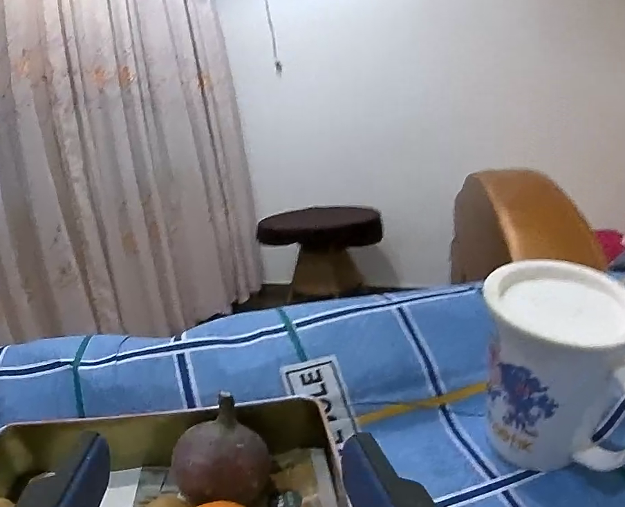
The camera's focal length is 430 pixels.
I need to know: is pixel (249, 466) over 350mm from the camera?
no
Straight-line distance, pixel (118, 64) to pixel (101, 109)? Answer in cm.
25cm
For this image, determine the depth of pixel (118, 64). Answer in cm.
152cm
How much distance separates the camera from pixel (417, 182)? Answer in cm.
233cm
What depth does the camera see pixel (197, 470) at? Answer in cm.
18cm
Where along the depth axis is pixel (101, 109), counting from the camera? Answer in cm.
143cm
